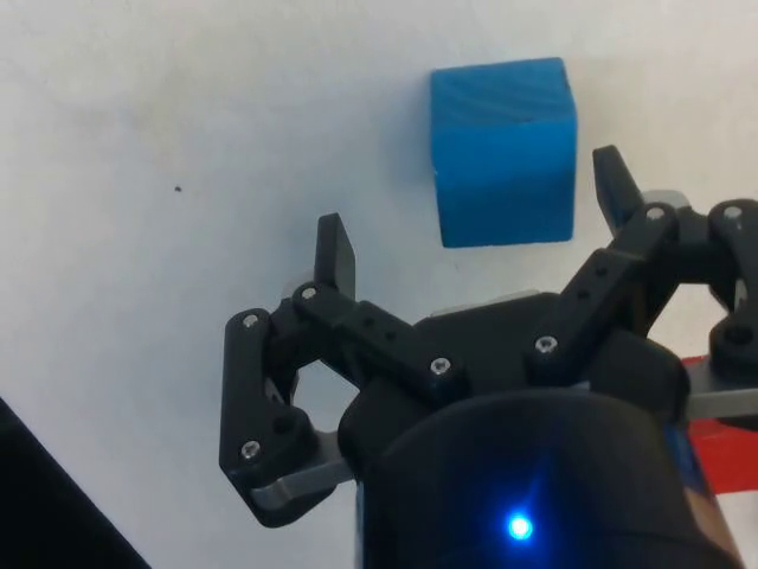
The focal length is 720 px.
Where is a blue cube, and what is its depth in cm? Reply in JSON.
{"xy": [503, 152], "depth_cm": 24.2}
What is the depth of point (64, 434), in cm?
44.4
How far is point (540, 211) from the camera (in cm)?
25.5
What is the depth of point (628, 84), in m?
0.277
